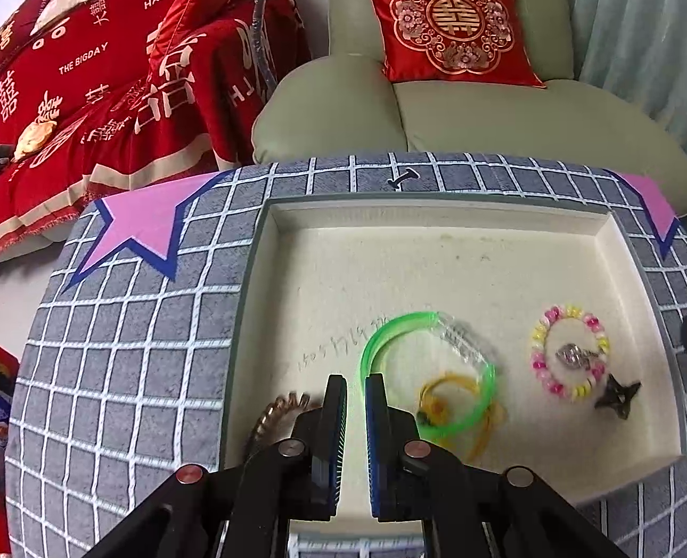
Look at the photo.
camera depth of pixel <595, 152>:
0.45 meters
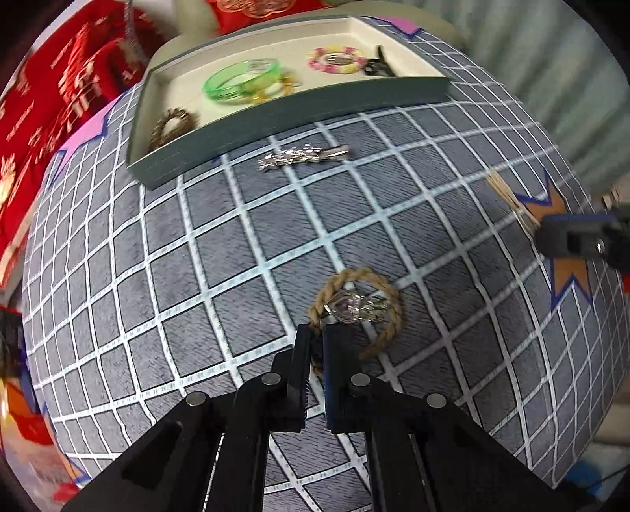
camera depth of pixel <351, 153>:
0.16 meters
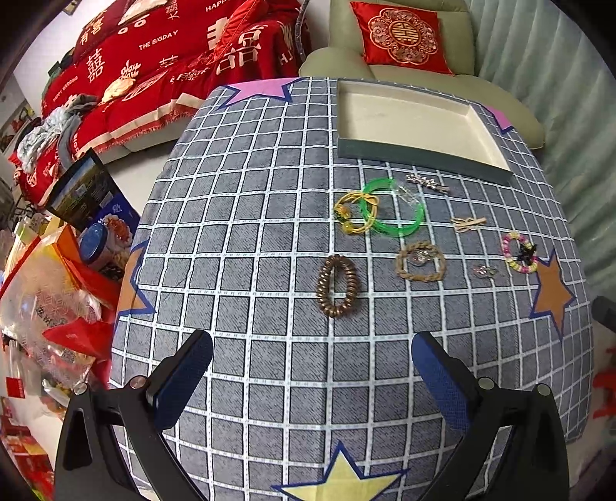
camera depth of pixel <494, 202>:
0.26 meters
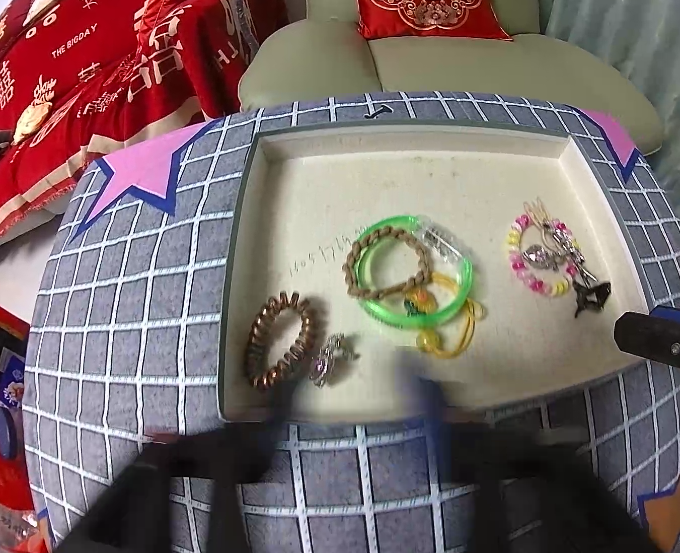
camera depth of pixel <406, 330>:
0.18 meters
